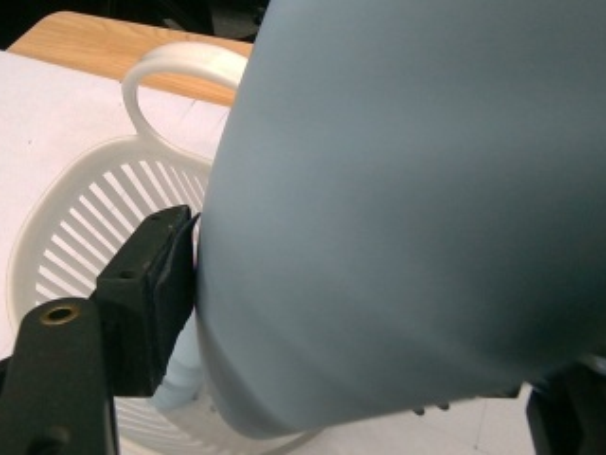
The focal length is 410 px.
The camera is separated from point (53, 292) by 16.0 cm.
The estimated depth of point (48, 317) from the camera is 6.9 cm.
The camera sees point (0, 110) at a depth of 33.8 cm.
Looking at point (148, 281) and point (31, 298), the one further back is point (31, 298).
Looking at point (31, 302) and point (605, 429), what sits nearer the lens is point (605, 429).
